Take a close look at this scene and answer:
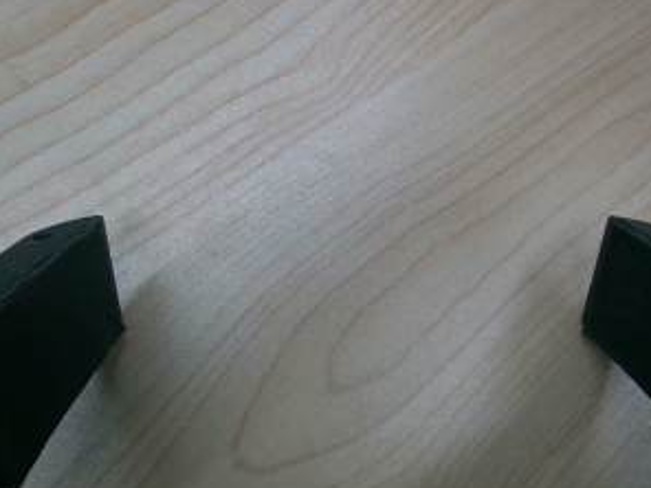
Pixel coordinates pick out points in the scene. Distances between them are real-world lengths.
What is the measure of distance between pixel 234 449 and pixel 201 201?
0.176 ft

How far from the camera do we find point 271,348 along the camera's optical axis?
3.83 inches

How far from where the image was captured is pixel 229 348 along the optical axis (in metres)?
0.097

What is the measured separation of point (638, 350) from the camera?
0.076 metres

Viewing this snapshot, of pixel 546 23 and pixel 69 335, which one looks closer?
pixel 69 335

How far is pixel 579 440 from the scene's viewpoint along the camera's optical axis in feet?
0.300

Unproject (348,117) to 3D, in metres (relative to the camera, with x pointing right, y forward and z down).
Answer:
(0.006, 0.119, -0.031)

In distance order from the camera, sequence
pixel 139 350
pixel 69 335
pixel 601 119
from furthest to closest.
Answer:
pixel 601 119 > pixel 139 350 > pixel 69 335

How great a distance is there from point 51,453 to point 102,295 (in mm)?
35

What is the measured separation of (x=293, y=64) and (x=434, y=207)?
52 millimetres

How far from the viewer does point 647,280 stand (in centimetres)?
7.4

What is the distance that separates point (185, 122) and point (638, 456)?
12.1 centimetres

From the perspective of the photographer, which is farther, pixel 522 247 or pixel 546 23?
pixel 546 23

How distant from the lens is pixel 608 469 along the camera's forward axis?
89 millimetres

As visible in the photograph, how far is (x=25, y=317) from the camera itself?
0.062 metres

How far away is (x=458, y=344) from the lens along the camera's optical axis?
98 millimetres

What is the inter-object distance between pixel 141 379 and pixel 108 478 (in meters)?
0.018

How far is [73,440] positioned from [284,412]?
4.1 centimetres

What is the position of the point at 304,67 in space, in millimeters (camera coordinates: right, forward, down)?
(-5, 124, -46)

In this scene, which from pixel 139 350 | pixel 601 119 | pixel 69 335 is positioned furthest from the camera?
pixel 601 119

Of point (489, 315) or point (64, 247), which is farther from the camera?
point (489, 315)

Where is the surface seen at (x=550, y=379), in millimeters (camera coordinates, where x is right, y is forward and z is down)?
(46, 96, 27)

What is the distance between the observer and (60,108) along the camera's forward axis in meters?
0.117
